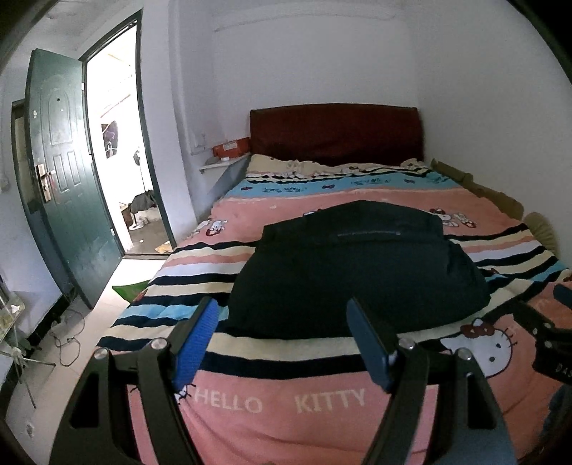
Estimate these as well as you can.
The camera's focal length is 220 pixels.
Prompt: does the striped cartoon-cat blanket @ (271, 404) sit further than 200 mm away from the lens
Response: yes

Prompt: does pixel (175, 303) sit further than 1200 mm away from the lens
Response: no

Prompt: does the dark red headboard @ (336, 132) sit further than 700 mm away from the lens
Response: yes

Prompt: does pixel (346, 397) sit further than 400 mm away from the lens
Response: no

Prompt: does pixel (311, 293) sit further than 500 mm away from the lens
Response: no

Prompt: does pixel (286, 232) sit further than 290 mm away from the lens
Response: yes

